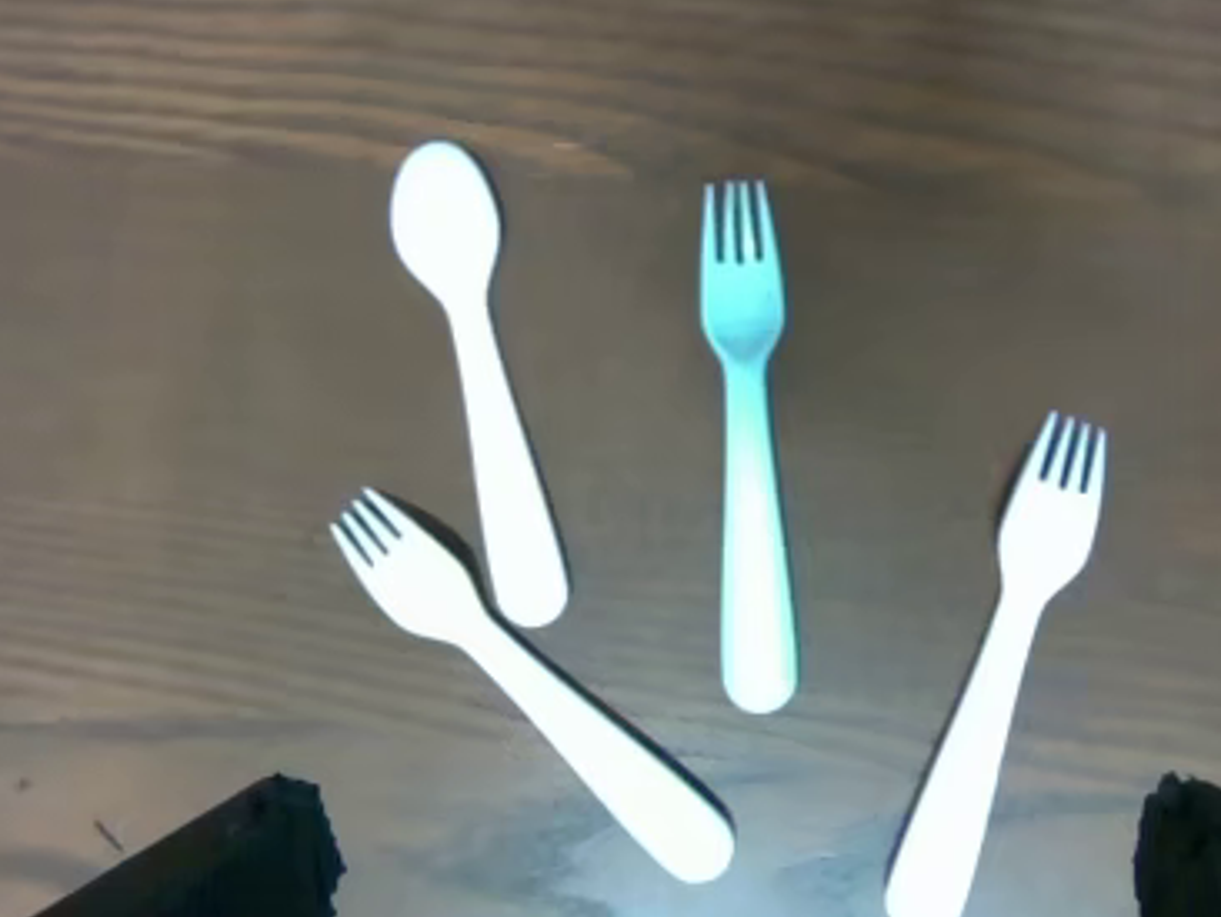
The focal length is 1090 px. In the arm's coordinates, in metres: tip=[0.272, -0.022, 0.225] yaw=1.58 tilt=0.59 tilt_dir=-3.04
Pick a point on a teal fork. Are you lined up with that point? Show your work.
Teal fork: pixel (738, 251)
Spot straight below the gripper: (765, 671)
Gap right in the image ~ -0.009 m
Gap up in the image ~ 0.128 m
Image right, in the arm's axes = (cos(yaw), sin(yaw)) = (cos(1.58), sin(1.58)) = (-0.009, 1.000)
Image up, in the arm's axes = (-sin(yaw), cos(yaw)) = (-1.000, -0.009)
Move = gap right * image right + gap up * image up = -0.009 * (-0.009, 1.000) + 0.128 * (-1.000, -0.009) = (-0.128, -0.010) m
New position = tip + move = (0.272, -0.022) + (-0.128, -0.010) = (0.144, -0.032) m
Length of the move = sqrt((-0.128)**2 + (-0.010)**2) = 0.128 m
Lined up (within 0.02 m)? 0.128 >= 0.02, so no
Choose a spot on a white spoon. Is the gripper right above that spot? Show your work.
White spoon: pixel (442, 208)
Spot straight below the gripper: (765, 671)
Gap right in the image ~ -0.106 m
Gap up in the image ~ 0.145 m
Image right, in the arm's axes = (cos(yaw), sin(yaw)) = (cos(1.58), sin(1.58)) = (-0.009, 1.000)
Image up, in the arm's axes = (-sin(yaw), cos(yaw)) = (-1.000, -0.009)
Move = gap right * image right + gap up * image up = -0.106 * (-0.009, 1.000) + 0.145 * (-1.000, -0.009) = (-0.144, -0.107) m
New position = tip + move = (0.272, -0.022) + (-0.144, -0.107) = (0.128, -0.129) m
Length of the move = sqrt((-0.144)**2 + (-0.107)**2) = 0.179 m
Lined up (within 0.02 m)? 0.179 >= 0.02, so no
